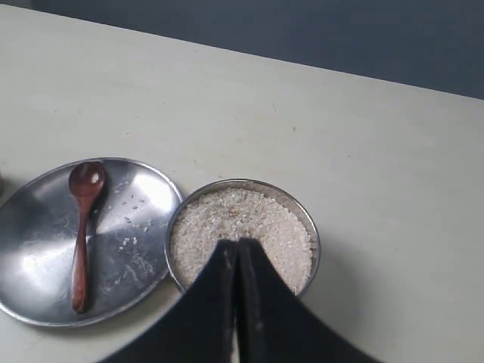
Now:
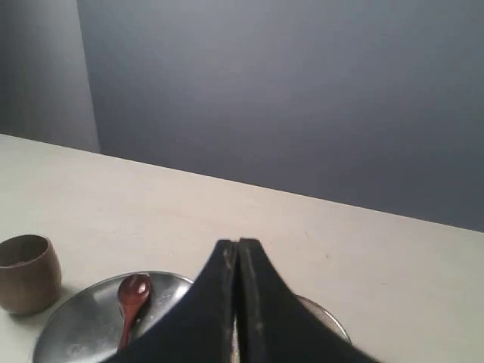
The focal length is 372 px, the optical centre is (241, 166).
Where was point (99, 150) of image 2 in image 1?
[29, 4]
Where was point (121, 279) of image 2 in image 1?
[70, 168]
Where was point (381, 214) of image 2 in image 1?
[354, 77]
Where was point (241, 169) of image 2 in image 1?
[201, 22]
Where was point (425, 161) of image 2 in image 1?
[407, 10]
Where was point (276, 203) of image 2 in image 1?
[241, 68]
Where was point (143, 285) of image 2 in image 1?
[96, 174]
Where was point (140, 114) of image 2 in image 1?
out of view
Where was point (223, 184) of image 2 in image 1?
[180, 47]
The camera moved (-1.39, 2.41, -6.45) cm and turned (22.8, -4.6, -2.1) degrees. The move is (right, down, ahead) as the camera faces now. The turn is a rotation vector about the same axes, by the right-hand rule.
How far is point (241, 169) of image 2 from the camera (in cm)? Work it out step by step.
Match in image 1: (201, 22)
Lens distortion: small
With the camera's turn undone = (201, 22) rotated by (-22.8, 4.6, 2.1) degrees = (235, 176)
Parallax in y = 176 − 169 = 7 px, too small to triangulate
Estimated depth ≈ 107.5 cm
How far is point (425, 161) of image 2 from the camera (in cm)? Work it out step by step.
Match in image 1: (407, 10)
Lens distortion: small
With the camera's turn undone = (407, 10) rotated by (-22.8, 4.6, 2.1) degrees = (433, 170)
Parallax in y = 170 − 161 = 9 px, too small to triangulate
Estimated depth ≈ 88.2 cm
